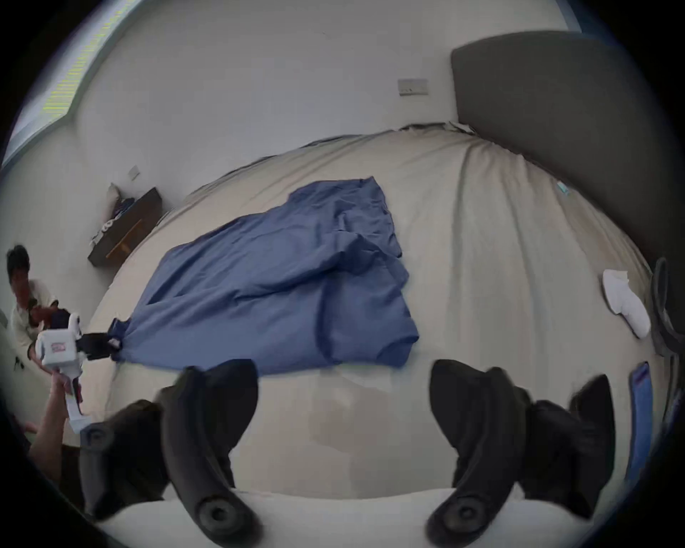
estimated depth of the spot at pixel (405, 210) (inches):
12.9
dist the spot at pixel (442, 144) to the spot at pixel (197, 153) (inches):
57.7
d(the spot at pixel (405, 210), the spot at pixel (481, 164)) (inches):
13.7
